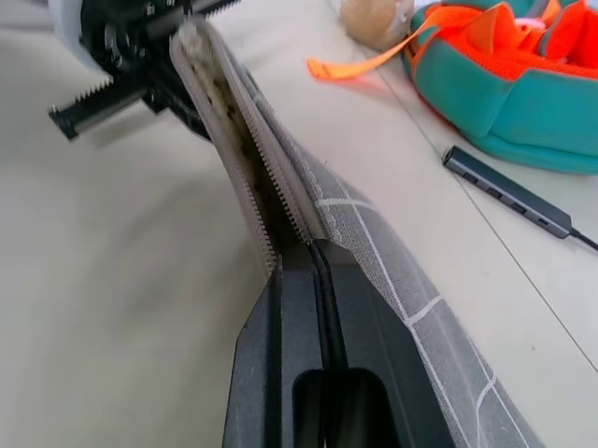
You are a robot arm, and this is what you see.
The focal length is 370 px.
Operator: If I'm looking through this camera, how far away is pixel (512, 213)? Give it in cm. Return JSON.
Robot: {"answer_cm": 30}
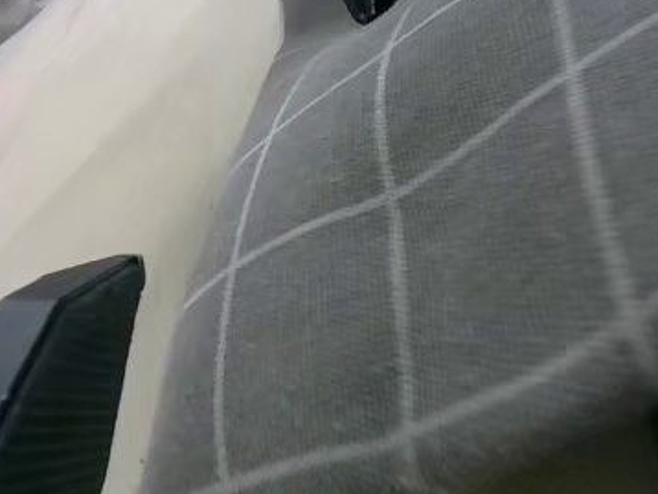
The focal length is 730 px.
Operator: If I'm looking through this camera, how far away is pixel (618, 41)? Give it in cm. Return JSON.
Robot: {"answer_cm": 8}
